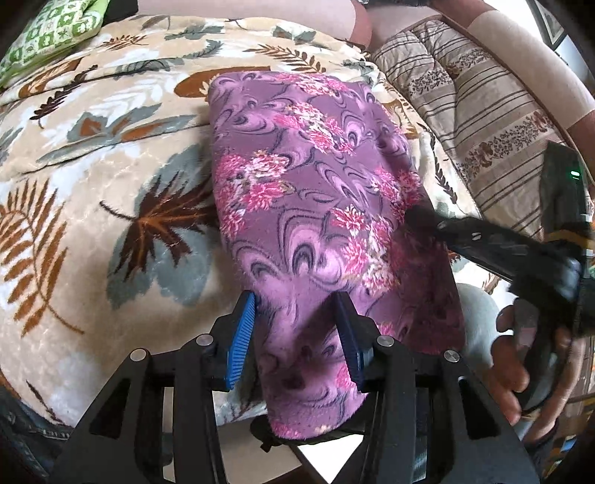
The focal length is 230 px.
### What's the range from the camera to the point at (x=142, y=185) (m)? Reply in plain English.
Looks like 0.155 meters.

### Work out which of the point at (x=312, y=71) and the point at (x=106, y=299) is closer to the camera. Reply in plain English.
The point at (x=106, y=299) is closer to the camera.

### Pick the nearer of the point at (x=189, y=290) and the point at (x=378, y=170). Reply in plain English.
The point at (x=189, y=290) is closest.

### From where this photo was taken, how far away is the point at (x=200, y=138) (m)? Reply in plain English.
Depth: 0.196 meters.

